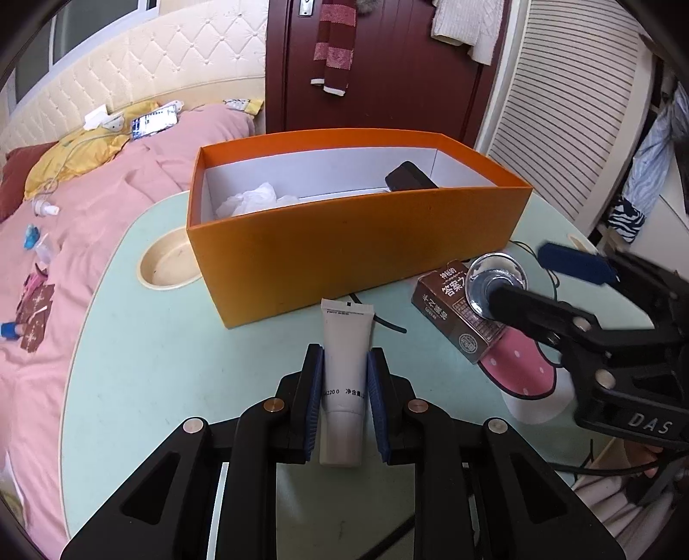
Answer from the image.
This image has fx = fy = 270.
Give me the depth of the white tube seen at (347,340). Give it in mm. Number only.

120

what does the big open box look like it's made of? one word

Cardboard

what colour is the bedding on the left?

mostly pink

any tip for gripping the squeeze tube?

Hold it gently around the middle so the contents don't get squeezed out.

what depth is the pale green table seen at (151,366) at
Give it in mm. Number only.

114

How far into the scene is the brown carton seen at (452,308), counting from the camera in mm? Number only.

134

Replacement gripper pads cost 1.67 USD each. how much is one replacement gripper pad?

One replacement gripper pad costs 1.67 USD.

